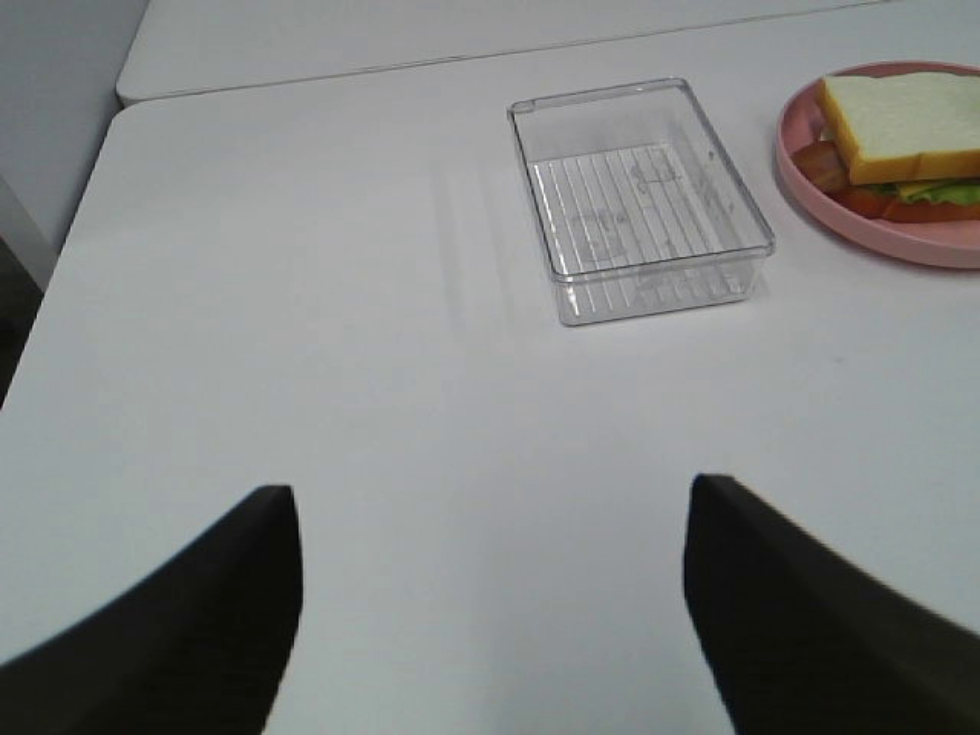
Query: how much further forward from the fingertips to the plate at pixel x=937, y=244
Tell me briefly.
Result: 34.6 centimetres from the fingertips.
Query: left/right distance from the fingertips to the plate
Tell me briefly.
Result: For the plate: 27.8 centimetres right.
